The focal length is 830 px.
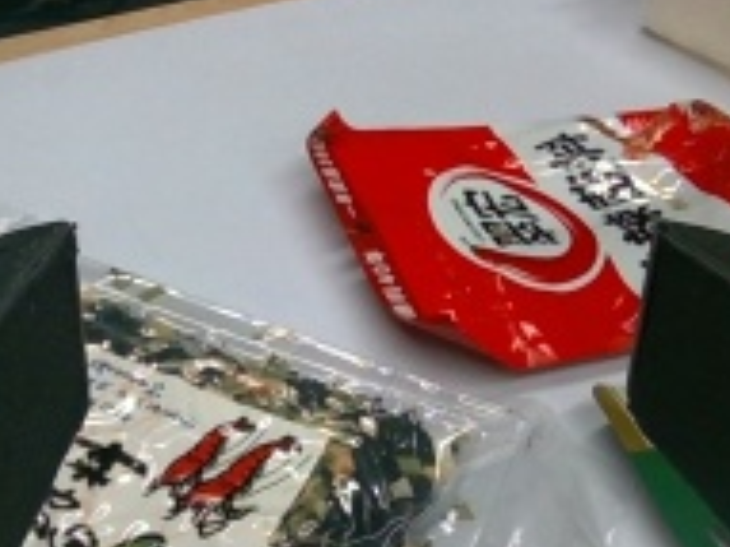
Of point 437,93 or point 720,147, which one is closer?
point 720,147

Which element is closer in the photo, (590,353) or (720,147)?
(590,353)

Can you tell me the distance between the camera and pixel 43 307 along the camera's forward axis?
9.3 centimetres

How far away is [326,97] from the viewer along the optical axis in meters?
0.437

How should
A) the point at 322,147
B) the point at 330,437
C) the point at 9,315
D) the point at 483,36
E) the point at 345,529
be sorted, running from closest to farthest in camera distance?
the point at 9,315
the point at 345,529
the point at 330,437
the point at 322,147
the point at 483,36

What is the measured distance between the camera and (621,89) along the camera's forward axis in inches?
18.52

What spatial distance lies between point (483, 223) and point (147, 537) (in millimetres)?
195

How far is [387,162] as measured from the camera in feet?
1.206

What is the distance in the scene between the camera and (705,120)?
0.405 metres

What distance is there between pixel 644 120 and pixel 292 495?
276mm

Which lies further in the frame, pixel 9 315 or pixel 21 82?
pixel 21 82

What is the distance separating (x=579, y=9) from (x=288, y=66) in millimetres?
217

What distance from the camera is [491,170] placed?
379 mm

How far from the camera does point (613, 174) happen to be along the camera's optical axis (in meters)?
0.378

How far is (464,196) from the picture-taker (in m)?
0.359

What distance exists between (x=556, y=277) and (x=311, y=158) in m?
0.113

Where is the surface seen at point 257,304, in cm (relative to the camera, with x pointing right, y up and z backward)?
(-3.9, -1.1, -30.1)

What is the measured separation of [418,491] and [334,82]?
276mm

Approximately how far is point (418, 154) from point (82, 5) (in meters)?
2.061

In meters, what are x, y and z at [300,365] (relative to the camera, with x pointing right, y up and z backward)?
(-0.021, -0.030, -0.268)

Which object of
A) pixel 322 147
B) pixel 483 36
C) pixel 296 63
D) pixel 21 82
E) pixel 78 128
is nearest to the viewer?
pixel 322 147

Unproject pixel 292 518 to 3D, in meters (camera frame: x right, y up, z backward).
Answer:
(-0.019, -0.065, -0.217)

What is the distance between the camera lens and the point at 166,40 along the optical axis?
480 millimetres
